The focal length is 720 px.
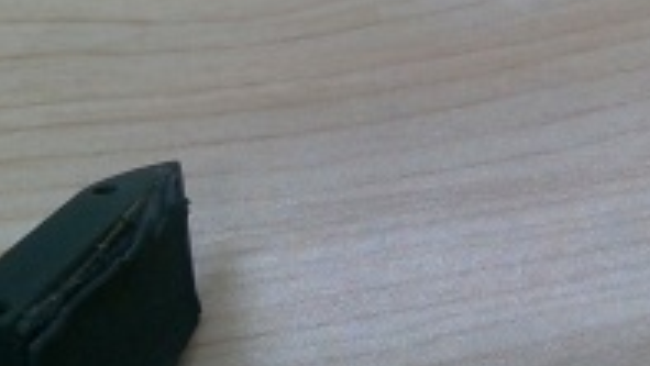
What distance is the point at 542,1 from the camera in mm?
121

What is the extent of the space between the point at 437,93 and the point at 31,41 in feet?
0.230

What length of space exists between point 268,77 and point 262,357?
4.6cm

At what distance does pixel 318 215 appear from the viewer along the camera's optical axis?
108 millimetres

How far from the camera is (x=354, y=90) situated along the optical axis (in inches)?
4.62

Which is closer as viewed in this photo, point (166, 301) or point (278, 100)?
point (166, 301)

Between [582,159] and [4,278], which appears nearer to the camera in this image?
[4,278]

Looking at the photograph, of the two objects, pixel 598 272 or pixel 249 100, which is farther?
pixel 249 100

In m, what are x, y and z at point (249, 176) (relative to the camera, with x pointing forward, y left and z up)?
(0.113, 0.011, 0.001)

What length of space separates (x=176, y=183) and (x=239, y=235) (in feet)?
0.073

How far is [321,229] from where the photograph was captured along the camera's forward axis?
0.107 metres

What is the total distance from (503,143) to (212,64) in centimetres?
5.0

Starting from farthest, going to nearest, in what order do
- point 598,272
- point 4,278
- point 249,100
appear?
point 249,100
point 598,272
point 4,278

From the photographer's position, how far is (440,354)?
0.097 metres

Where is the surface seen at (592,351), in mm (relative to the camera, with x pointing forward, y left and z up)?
(94, -37, -23)

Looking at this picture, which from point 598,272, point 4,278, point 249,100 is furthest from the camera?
point 249,100

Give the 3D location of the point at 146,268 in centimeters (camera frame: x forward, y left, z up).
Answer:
(8.1, 1.9, -0.9)

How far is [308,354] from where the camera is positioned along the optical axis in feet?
0.326

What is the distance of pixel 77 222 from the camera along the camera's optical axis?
0.078 m

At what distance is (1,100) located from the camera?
0.125 metres

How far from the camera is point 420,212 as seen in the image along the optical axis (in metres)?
0.106
